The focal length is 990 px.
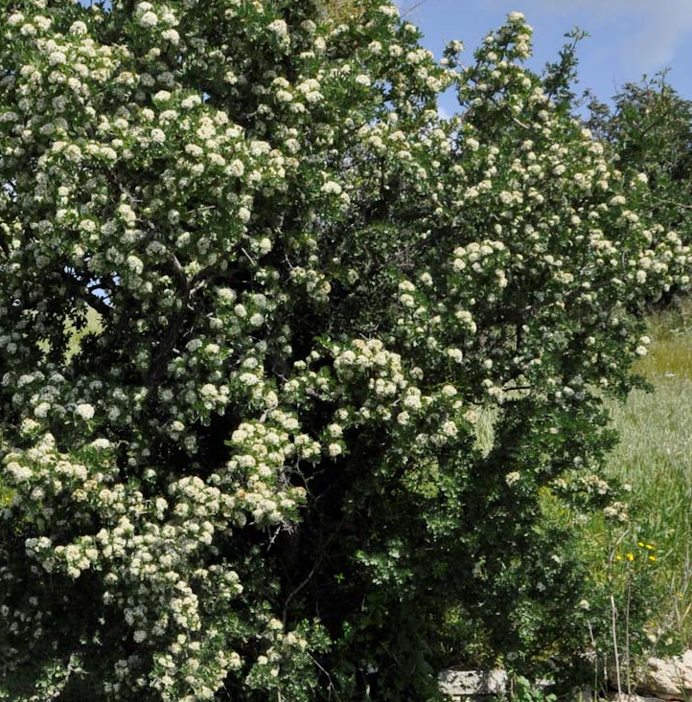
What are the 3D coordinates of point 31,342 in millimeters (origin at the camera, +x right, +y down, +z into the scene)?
(-1498, -42, 4616)

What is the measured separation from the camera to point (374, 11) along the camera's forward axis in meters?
5.16

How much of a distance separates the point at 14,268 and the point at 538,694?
10.6 feet

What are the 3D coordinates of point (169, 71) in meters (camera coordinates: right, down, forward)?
(-0.82, -1.29, 4.56)

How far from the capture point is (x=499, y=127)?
539 centimetres

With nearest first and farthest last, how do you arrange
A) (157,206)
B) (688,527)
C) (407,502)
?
(157,206) < (407,502) < (688,527)

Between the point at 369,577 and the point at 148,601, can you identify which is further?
the point at 369,577

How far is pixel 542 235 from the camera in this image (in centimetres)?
505

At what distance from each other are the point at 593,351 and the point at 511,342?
1.35 ft

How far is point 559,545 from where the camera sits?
4.95m

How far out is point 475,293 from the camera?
478 centimetres

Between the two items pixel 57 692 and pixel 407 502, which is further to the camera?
pixel 407 502

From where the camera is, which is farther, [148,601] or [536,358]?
[536,358]

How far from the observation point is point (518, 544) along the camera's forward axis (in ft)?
15.8

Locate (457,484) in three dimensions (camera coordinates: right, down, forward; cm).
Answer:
(52, 62, 465)

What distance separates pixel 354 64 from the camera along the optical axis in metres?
4.83

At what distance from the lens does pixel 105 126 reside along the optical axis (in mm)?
4031

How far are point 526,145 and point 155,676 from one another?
3204 mm

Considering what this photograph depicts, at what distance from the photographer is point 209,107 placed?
449 cm

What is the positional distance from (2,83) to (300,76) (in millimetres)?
1420

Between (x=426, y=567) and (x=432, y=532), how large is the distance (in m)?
0.19

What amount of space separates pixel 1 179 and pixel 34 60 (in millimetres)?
568

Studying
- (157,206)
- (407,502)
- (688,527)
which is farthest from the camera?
(688,527)
